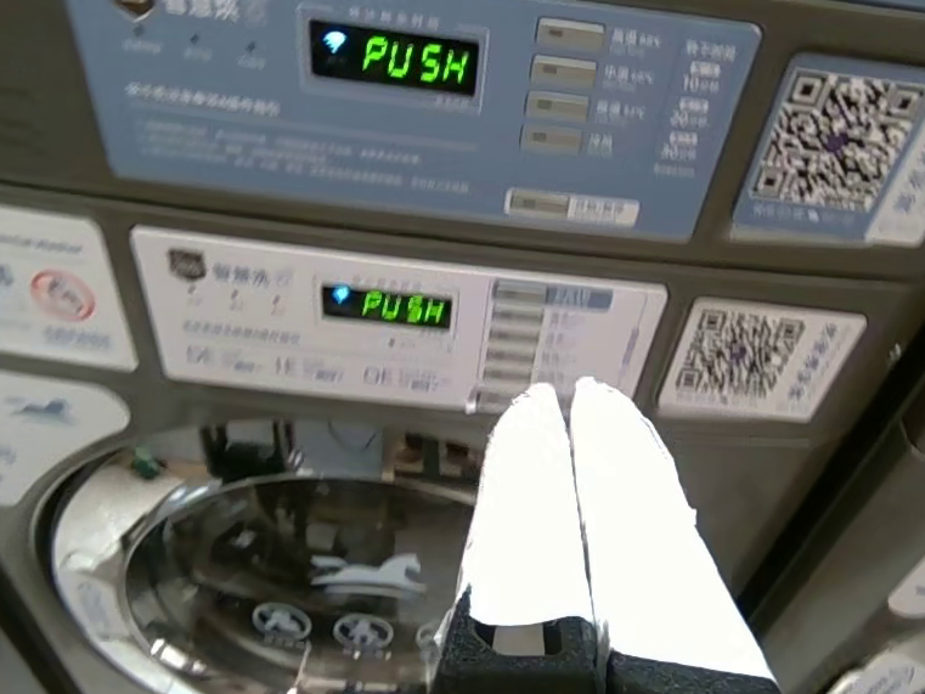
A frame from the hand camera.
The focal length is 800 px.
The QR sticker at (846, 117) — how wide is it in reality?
Around 64 millimeters, I'd say.
